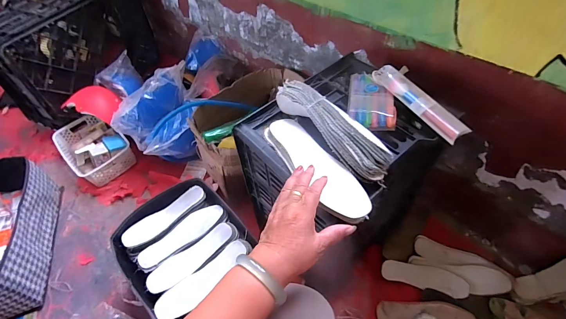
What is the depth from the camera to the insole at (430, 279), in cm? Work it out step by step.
Edges: (381, 265), (469, 289)
Physical span across the view ≈ 24.0 cm
Apparent span = √((469 - 381)² + (289 - 265)²) = 91 px
Focal length ≈ 300 px
Distance = focal length · physical span / apparent span = 300 · 24.0 / 91 = 79.1 cm
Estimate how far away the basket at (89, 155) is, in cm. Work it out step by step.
Edges: (76, 119), (115, 178)
Physical span across the view ≈ 26.3 cm
Apparent span = √((115 - 76)² + (178 - 119)²) = 71 px
Distance = focal length · physical span / apparent span = 300 · 26.3 / 71 = 111.1 cm
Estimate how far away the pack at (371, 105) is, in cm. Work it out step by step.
Edges: (370, 74), (370, 130)
Physical span across the view ≈ 10.5 cm
Apparent span = 130 - 74 = 56 px
Distance = focal length · physical span / apparent span = 300 · 10.5 / 56 = 56.2 cm
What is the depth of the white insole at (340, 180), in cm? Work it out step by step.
Edges: (275, 120), (363, 220)
Physical span across the view ≈ 21.0 cm
Apparent span = √((363 - 275)² + (220 - 120)²) = 133 px
Distance = focal length · physical span / apparent span = 300 · 21.0 / 133 = 47.4 cm
